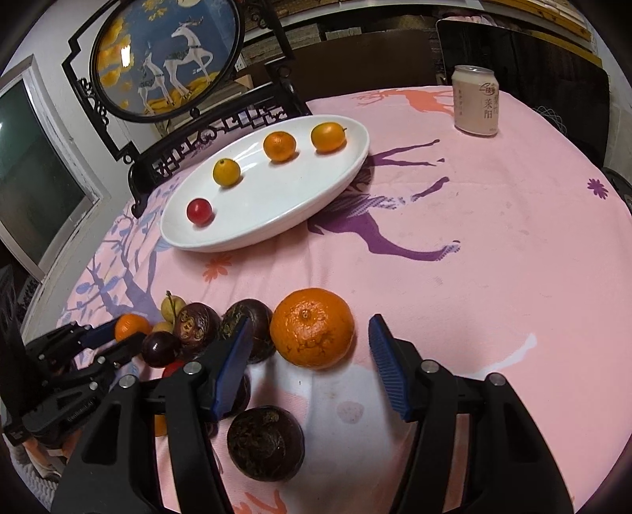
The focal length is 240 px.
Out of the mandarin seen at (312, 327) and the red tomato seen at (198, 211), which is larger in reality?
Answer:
The mandarin.
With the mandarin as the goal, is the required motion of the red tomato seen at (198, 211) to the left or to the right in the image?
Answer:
Right.
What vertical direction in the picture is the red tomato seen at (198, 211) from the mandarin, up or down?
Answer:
Up.
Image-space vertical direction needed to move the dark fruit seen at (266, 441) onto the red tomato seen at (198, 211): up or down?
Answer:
Up.
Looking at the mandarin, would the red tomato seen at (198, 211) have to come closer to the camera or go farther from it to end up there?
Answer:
Closer.
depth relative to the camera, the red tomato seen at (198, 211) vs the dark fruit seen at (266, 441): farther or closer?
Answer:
Farther.
